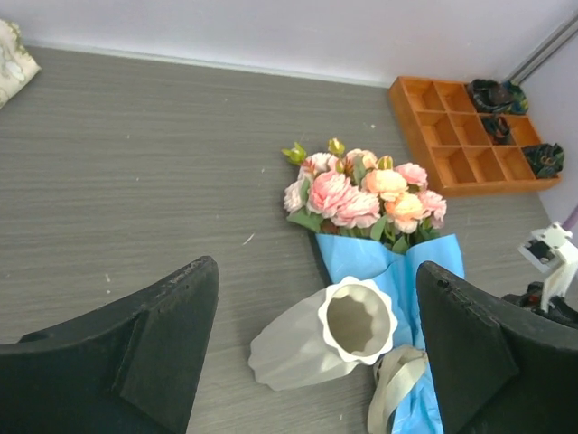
What's the distance from my viewpoint to point (511, 415)?
Answer:
About 7.0 centimetres.
How far is point (393, 241) from point (20, 72)?
Answer:
About 57.9 centimetres.
What's the camera-distance offset of point (393, 241) beyond point (377, 411)?
Answer:
About 10.9 centimetres.
Please estimate how far point (511, 415) lies from point (36, 165).
Answer:
About 60.0 centimetres.
How far away from the viewer does point (20, 72) sit?
Answer:
About 56.1 centimetres.
Find the difference in distance from the camera, point (36, 165) versus point (545, 396).
Answer:
About 47.4 centimetres.
Find the distance between point (110, 92) and the camera.
Answer:
About 61.3 centimetres.
